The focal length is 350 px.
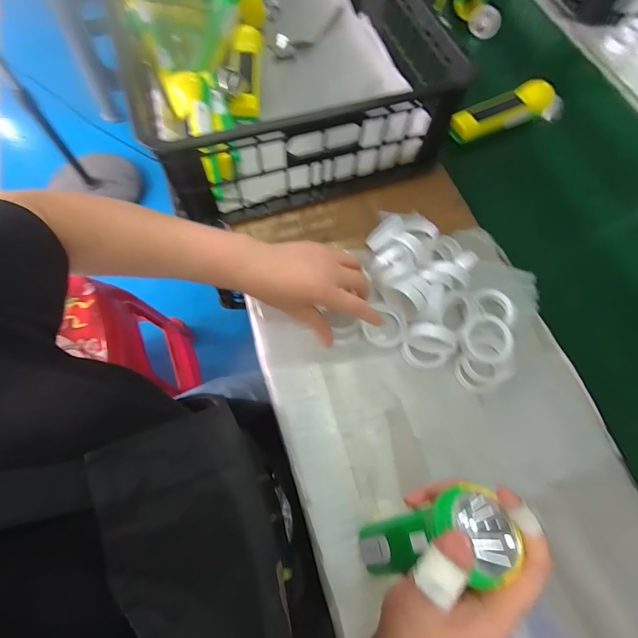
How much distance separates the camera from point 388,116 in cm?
40.9

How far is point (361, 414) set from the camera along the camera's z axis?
0.379 metres

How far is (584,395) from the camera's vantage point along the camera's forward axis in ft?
1.311

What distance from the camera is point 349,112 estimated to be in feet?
1.244

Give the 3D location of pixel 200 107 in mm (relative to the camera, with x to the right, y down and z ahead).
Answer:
(-149, -266, 435)

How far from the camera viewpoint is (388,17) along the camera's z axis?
530 mm

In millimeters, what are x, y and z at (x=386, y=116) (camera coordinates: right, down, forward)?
(79, -239, 408)

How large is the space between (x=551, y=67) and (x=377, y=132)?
0.699 m

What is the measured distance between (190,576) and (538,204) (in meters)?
1.141

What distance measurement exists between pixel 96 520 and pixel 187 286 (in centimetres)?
100.6

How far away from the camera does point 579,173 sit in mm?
898

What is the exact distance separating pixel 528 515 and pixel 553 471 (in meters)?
0.192

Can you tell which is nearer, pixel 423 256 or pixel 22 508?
pixel 22 508

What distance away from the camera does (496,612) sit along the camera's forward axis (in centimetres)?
19.5

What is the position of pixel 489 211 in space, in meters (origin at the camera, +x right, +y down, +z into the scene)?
(0.504, -0.319, 1.023)

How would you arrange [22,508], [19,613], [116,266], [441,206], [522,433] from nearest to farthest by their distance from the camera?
[19,613] < [22,508] < [116,266] < [522,433] < [441,206]

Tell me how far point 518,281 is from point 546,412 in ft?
0.545

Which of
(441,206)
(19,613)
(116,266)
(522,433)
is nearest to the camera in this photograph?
(19,613)

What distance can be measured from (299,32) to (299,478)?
2.480ft

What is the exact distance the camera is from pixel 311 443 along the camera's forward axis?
363mm

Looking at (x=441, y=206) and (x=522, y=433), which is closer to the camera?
(x=522, y=433)

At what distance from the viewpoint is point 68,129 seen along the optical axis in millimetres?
1328

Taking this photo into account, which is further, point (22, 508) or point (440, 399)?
point (440, 399)
